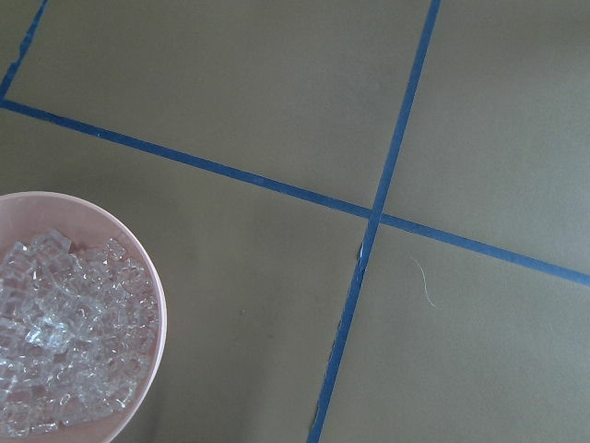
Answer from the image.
Operator: Quick one: depth of the point at (73,88)? Use a full sentence.
Robot: In this image, the depth of the point at (73,88) is roughly 0.437 meters.
Operator: Depth estimate for the point at (126,198), please. Tell me briefly.
Robot: The depth at the point at (126,198) is 0.416 meters.
Operator: Which is nearer in depth, the point at (191,59) or the point at (230,402)? Use a full sentence.
Robot: Between the point at (191,59) and the point at (230,402), the one that comes first in depth is the point at (230,402).
Operator: Give me the range from the camera to the point at (26,293). Use a full sentence.
Robot: Judging by eye, the point at (26,293) is 0.352 meters from the camera.
Operator: Tell me if the point at (227,288) is beyond 0.26 meters from the camera. Reply YES or NO.
Robot: YES
Operator: Depth to the point at (126,350), please. Use a full sentence.
Robot: The point at (126,350) lies at roughly 0.350 meters from the camera.
